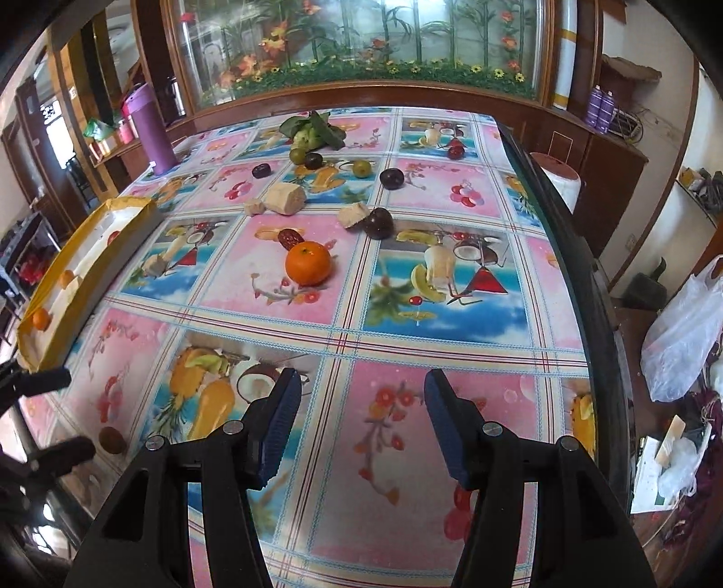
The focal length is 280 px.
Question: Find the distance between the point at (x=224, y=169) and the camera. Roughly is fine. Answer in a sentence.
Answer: The range from the camera to the point at (x=224, y=169) is 15 inches.

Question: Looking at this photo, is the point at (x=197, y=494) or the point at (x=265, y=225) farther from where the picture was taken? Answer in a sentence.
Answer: Checking the point at (x=197, y=494) against the point at (x=265, y=225), the farther from the camera turns out to be the point at (x=265, y=225).

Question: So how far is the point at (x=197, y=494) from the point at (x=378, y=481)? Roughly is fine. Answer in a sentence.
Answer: The direct distance between the point at (x=197, y=494) and the point at (x=378, y=481) works out to 4 inches.

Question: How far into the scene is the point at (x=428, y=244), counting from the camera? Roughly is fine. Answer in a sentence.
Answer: The camera is separated from the point at (x=428, y=244) by 9 inches.

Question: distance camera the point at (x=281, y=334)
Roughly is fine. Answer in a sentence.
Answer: The depth at the point at (x=281, y=334) is 8 inches.

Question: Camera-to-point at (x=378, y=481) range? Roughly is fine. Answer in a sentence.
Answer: The z-distance from the camera to the point at (x=378, y=481) is 5 inches.

